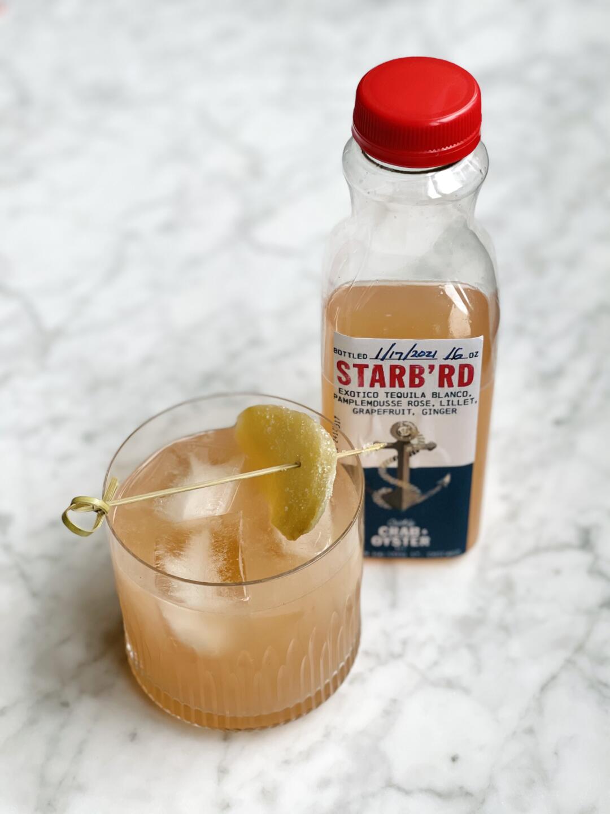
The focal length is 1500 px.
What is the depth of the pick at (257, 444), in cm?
50.9
